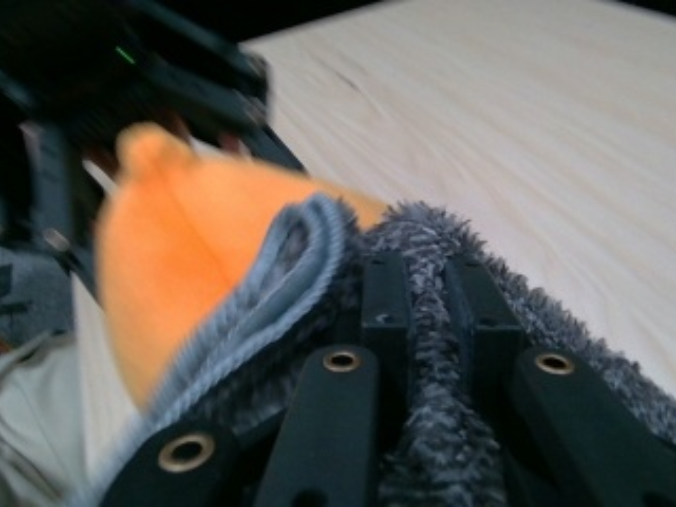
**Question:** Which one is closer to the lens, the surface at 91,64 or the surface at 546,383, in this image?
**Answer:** surface at 546,383

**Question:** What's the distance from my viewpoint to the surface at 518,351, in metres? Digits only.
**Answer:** 0.071

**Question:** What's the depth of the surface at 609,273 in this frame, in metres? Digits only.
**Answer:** 0.237

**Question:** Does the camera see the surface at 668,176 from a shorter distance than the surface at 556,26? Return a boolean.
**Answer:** true

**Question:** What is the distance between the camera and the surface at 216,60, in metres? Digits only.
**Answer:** 0.189

